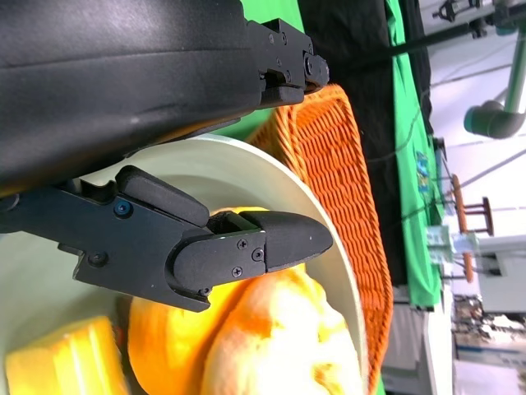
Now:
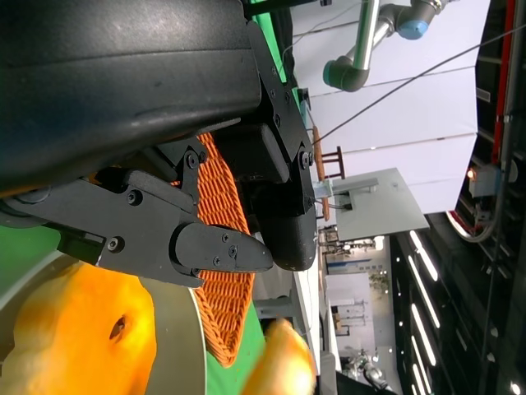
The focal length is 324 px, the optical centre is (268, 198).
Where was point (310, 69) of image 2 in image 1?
[447, 117]
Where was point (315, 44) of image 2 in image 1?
[454, 91]
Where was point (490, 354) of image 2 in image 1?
out of view
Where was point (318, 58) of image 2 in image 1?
[458, 105]
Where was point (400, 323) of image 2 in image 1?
out of view
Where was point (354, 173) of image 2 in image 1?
[501, 235]
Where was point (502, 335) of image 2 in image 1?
out of view
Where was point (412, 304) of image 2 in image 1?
out of view
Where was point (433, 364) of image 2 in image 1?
out of view
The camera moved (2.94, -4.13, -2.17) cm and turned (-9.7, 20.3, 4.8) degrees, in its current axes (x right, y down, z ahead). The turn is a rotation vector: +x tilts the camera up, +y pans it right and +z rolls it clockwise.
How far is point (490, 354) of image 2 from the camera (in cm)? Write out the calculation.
Match in image 1: out of view, so can't triangulate
Estimated depth ~ 434.1 cm
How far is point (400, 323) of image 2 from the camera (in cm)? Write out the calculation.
Match in image 1: out of view, so can't triangulate
Estimated depth ~ 550.0 cm
